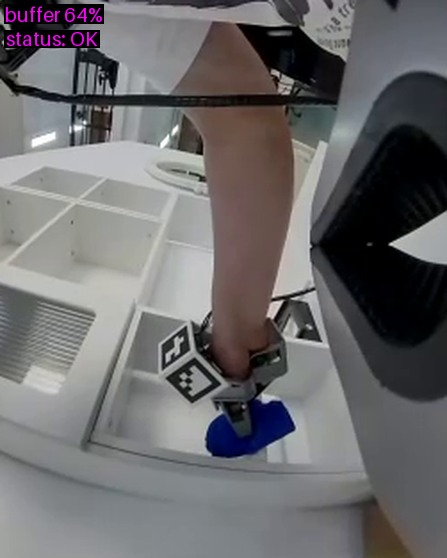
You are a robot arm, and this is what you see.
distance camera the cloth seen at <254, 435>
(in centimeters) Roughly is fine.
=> 40 cm.
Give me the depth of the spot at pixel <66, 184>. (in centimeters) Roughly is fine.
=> 100 cm.
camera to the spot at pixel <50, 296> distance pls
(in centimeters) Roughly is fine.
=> 45 cm.
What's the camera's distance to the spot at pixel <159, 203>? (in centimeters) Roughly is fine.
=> 109 cm.
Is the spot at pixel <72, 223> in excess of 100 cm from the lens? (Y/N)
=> N.
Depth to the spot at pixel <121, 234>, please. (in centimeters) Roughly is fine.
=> 87 cm.
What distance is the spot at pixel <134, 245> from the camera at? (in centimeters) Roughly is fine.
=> 89 cm.
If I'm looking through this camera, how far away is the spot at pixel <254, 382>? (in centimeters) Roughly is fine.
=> 35 cm.
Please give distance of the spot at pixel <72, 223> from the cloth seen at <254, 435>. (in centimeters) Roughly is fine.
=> 81 cm.
